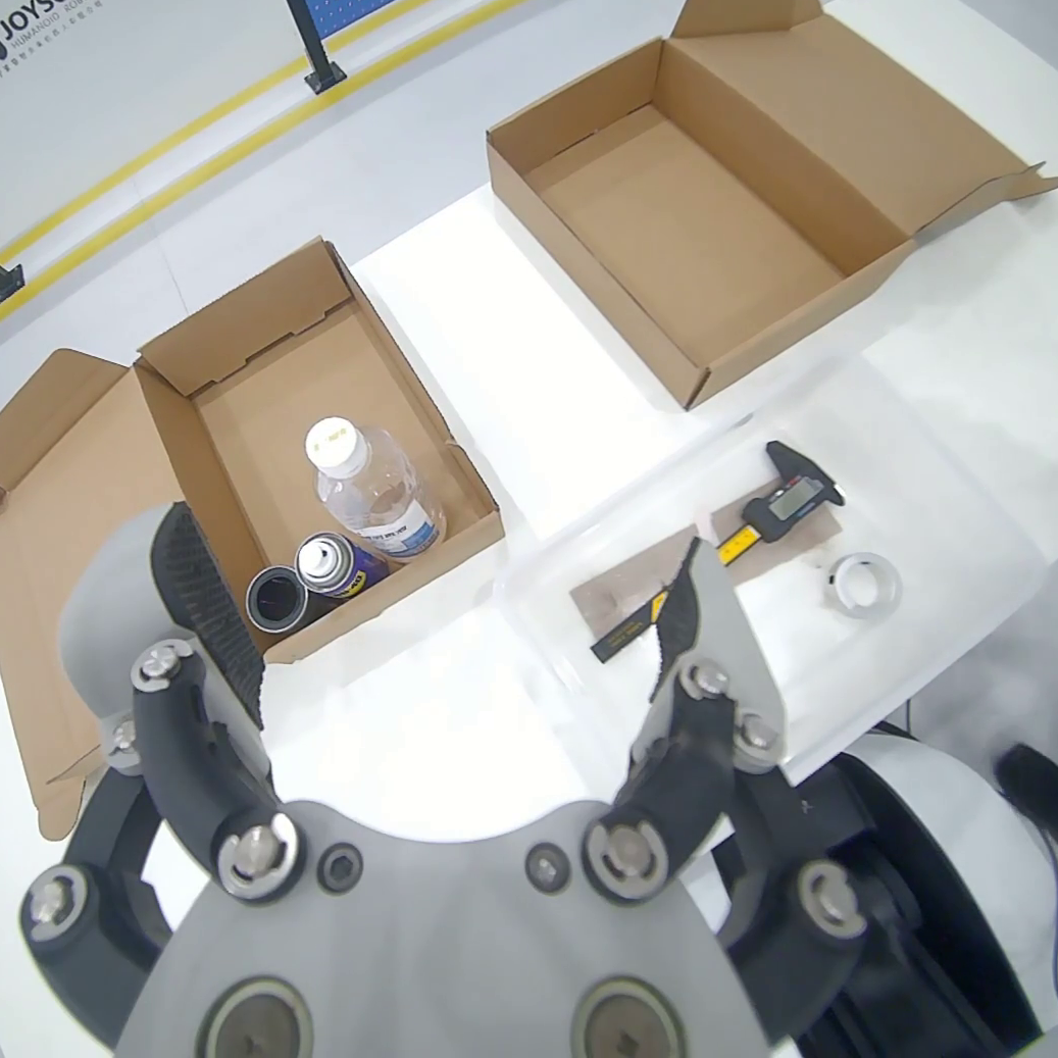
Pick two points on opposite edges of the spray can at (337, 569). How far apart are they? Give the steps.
Real span ~ 4.1 cm
Endpoints: (323, 595), (353, 544)
Apparent span = sqrt((353 - 323)**2 + (595 - 544)**2) = 59 px
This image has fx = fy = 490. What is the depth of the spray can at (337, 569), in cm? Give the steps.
Depth = focal length * real span / apparent span = 490 * 4.1 / 59 = 34.1 cm
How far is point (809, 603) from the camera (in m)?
0.37
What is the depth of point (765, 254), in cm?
44.7
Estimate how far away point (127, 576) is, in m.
0.09
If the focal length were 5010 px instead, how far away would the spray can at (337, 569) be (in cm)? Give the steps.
Depth = focal length * real span / apparent span = 5010 * 4.1 / 59 = 348.2 cm
